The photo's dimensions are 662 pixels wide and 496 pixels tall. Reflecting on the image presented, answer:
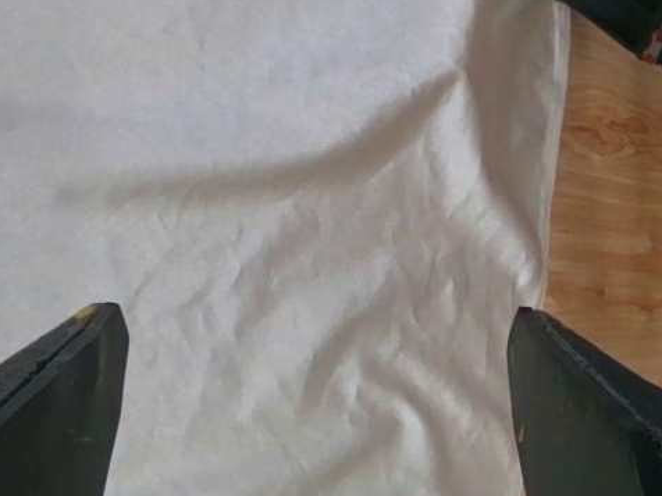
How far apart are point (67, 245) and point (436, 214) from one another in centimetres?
21.4

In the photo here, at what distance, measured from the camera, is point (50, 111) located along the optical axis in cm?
34.0

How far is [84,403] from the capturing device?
0.124 m

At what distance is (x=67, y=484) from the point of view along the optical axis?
0.382 feet

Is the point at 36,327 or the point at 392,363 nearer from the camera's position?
the point at 36,327

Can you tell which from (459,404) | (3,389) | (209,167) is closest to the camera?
(3,389)

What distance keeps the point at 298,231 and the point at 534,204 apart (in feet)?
0.619

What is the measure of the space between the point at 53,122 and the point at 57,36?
1.33 inches

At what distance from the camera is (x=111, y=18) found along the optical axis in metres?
0.358

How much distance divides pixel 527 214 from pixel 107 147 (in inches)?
11.01

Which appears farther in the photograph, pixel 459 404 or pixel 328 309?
pixel 459 404

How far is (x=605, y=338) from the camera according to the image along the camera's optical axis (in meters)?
0.595

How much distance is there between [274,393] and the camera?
408 mm

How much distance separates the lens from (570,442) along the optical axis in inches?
4.45

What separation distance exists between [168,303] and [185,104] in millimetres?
84

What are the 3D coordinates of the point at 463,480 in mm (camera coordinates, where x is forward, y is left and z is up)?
(494, -71, -125)

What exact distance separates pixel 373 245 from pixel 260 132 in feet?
0.285

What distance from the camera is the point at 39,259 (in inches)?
13.18

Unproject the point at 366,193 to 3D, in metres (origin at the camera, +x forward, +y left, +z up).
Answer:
(0.452, -0.017, 0.027)

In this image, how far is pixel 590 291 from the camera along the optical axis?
0.587 metres

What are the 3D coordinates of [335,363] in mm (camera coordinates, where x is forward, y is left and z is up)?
(433, -2, -55)

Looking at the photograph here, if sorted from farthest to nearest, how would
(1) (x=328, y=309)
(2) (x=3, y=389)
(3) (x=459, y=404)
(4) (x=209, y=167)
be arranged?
(3) (x=459, y=404)
(1) (x=328, y=309)
(4) (x=209, y=167)
(2) (x=3, y=389)

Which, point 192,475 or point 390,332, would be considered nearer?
point 192,475
